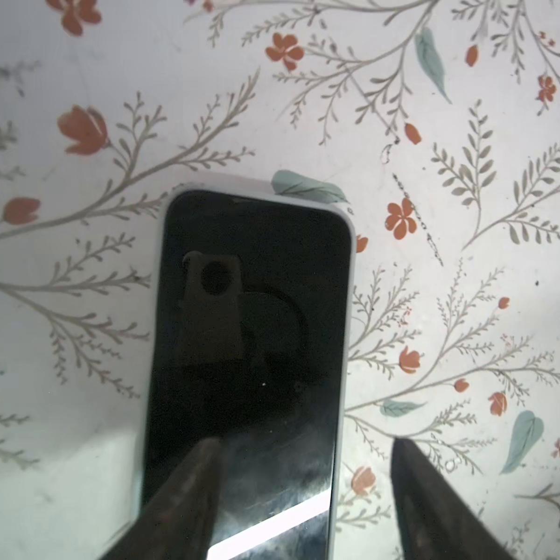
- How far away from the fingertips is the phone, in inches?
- 1.4 inches
